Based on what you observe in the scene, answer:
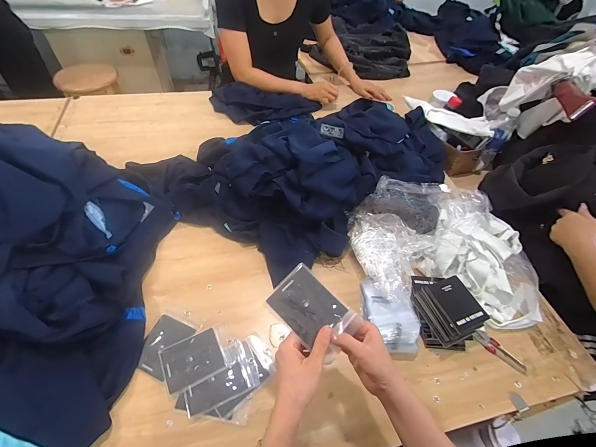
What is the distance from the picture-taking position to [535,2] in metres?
1.623

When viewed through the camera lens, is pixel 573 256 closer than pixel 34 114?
Yes

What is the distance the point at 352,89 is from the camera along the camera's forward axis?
45.85 inches

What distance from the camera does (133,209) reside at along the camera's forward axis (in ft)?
2.176

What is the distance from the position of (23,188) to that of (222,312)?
0.416 m

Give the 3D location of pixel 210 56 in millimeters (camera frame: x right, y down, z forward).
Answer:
(-660, -1252, 2127)

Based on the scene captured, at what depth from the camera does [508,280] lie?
61.3 centimetres

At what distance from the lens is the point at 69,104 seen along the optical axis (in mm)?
977

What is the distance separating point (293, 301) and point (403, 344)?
258mm

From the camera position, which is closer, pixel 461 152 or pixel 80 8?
pixel 461 152

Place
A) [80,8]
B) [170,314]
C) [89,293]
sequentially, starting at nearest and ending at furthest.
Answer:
[89,293], [170,314], [80,8]

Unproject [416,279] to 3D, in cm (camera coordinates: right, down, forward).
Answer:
(25.5, 12.1, 60.8)

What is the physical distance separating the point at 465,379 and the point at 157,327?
594 millimetres

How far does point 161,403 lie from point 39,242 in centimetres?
36.4

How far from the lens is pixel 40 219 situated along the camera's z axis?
0.516 metres

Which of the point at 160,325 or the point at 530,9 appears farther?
the point at 530,9

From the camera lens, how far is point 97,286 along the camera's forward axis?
1.730 ft

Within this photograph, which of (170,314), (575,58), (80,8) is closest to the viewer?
(170,314)

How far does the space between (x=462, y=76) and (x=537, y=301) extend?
3.432 feet

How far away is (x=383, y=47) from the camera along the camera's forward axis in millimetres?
1360

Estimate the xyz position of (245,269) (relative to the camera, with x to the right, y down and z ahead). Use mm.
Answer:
(-122, 106, 651)

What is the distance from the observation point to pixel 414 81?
129.0cm

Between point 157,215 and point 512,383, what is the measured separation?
32.25 inches
